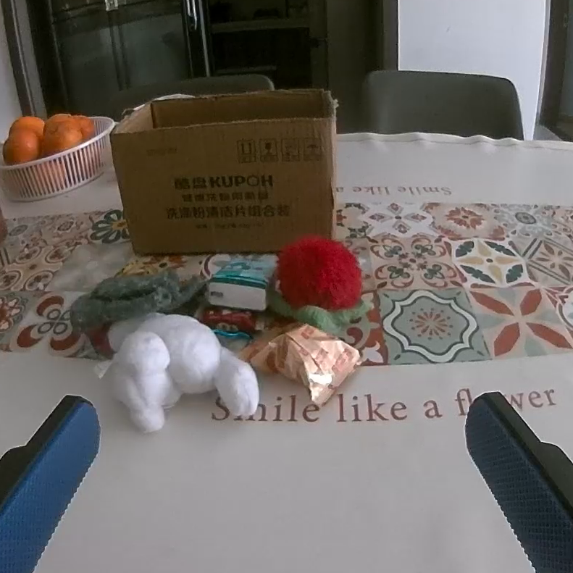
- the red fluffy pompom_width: 7.4 cm.
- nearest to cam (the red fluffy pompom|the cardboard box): The red fluffy pompom.
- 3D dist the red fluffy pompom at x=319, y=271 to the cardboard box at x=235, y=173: 14.2 cm.
